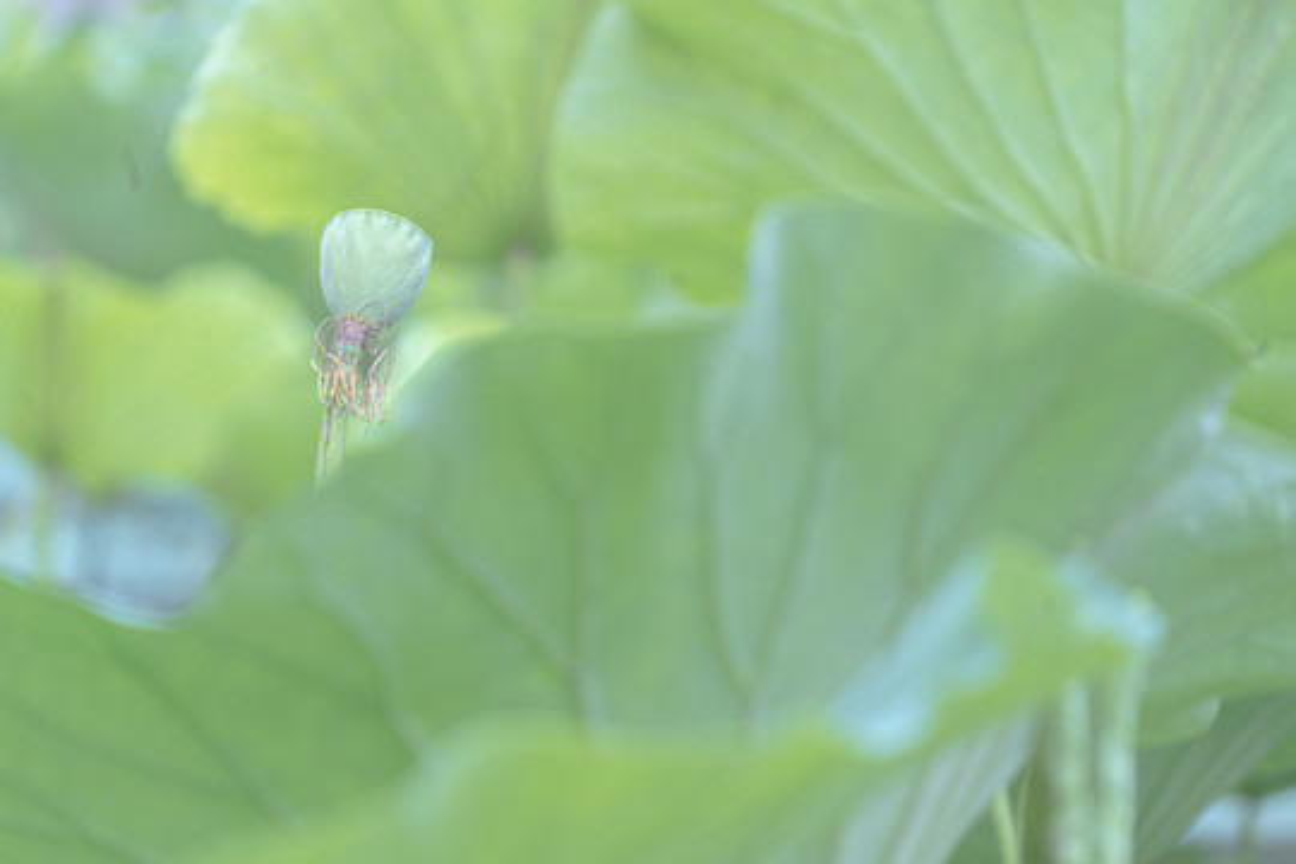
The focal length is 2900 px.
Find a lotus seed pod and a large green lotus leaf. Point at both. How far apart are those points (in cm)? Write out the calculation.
Lotus seed pod: at (373, 265), depth ≈ 144.5 cm
Large green lotus leaf: at (764, 469), depth ≈ 134.7 cm
Difference in the image plane ≈ 21.6 cm
Depth difference = 144.5 − 134.7 = 9.8 cm
Total distance = √(difference in the image plane² + depth difference²) = √(21.6² + 9.8²) = 23.7 cm
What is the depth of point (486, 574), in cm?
133.0
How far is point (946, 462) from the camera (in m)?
1.36
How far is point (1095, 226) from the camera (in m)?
1.95
